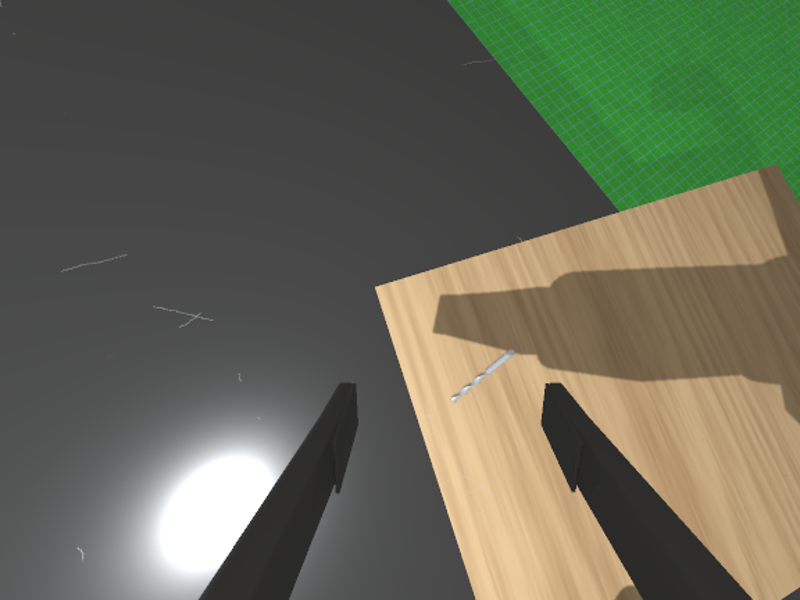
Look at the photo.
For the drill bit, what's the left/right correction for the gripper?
Just about 28 millimetres to the right.
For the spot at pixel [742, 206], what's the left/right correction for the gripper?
Just about 253 millimetres to the right.
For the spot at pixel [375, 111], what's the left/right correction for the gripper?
Just about 47 millimetres to the left.
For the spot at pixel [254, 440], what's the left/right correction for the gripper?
Just about 109 millimetres to the left.
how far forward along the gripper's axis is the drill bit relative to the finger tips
Around 83 millimetres to go.
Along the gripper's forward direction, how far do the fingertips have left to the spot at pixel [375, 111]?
Approx. 173 millimetres.
